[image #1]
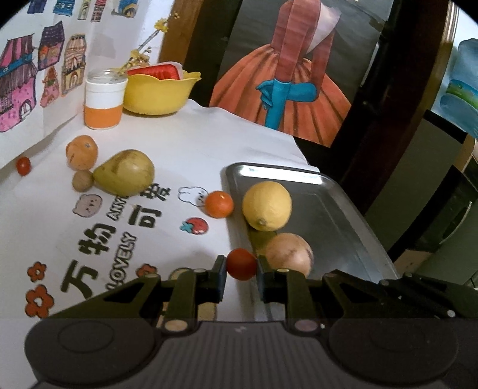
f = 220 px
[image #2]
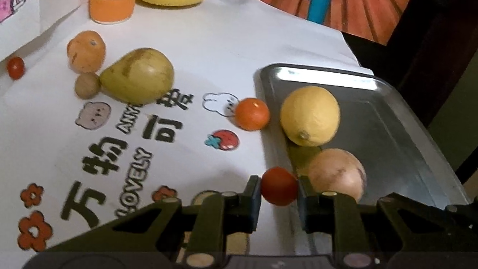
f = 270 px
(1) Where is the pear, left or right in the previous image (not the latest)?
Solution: left
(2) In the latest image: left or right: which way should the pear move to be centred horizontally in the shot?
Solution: right
